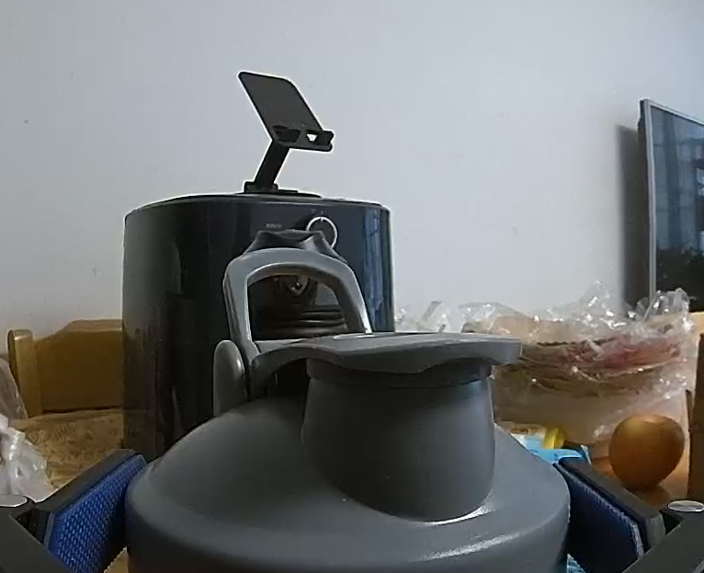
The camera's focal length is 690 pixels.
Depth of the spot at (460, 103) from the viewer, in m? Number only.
1.305

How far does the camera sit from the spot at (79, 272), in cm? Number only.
93.0

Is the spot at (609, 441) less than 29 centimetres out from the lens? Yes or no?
No.

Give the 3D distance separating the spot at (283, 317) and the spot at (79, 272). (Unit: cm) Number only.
65.4

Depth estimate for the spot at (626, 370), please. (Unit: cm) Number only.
67.2

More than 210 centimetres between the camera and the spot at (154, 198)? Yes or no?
No.

